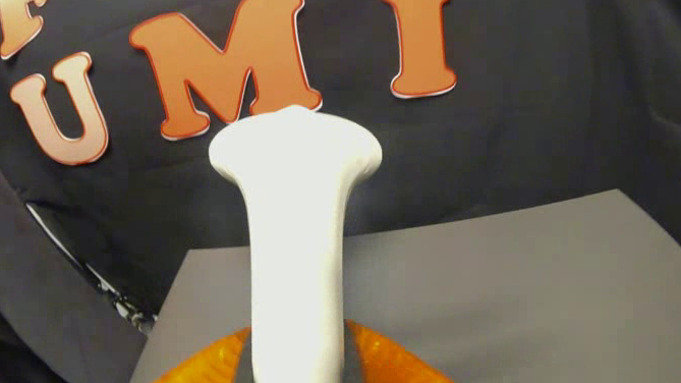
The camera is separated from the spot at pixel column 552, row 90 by 79.7 cm.
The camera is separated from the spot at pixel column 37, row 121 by 64.2 cm.
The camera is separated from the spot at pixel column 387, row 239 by 32.8 cm.
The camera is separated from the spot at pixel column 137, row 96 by 65.5 cm.
